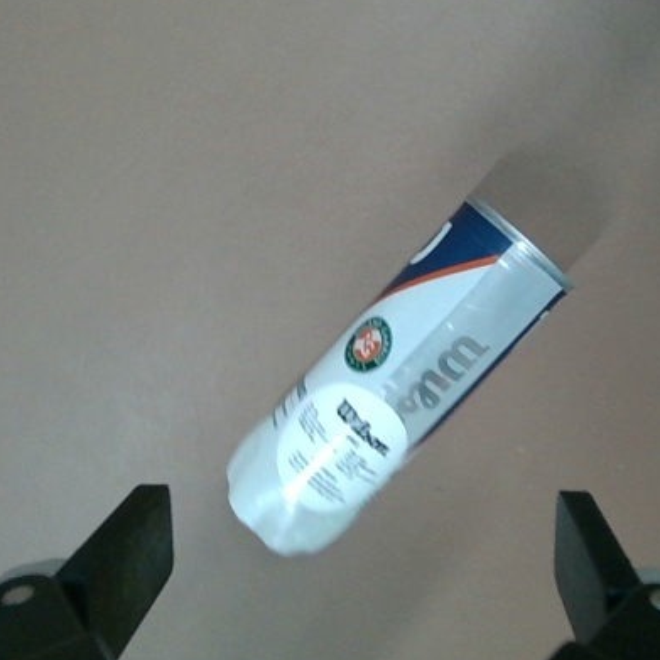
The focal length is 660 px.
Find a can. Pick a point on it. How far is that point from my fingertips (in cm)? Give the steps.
Where the fingertips would meet: at (363, 527), depth ≈ 16.4 cm
Can: at (392, 402), depth ≈ 32.3 cm
Ahead = object depth - fingertip depth = 32.3 - 16.4 = 15.9 cm
Right of the fingertips ≈ 0.4 cm
Down from the fingertips ≈ -0.2 cm
Straight-line distance = √(ahead² + right² + down²) = √(15.9² + 0.4² + (-0.2)²) = 15.9 cm
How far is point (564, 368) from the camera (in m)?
0.397
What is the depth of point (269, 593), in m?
0.420
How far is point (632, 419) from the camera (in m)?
0.402
